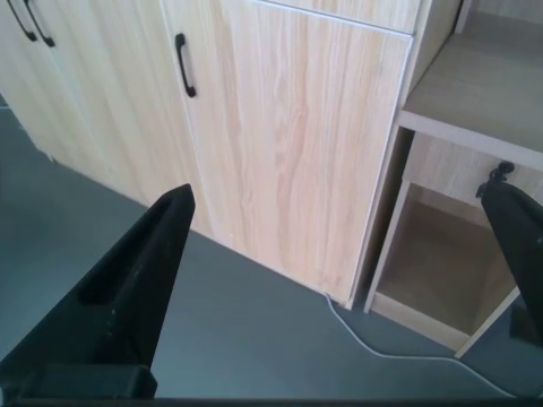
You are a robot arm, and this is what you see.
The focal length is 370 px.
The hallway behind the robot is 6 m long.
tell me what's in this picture A gripper's black fingers in front of light wood cabinets on a grey floor, with a pale cable running along the ground.
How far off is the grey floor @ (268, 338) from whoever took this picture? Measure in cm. 107.0 cm
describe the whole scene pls Light wood cabinets with black handles stand along a grey floor, and an open wooden unit with a shelf and a lower compartment is on the right. A thin pale cable runs across the floor in front of them. Two black gripper fingers reach in from the left and right edges.
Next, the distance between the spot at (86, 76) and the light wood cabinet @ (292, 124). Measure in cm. 62.2 cm
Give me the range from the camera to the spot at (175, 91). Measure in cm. 83.1 cm
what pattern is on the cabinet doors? light wood grain
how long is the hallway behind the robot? The hallway is 6 m long.
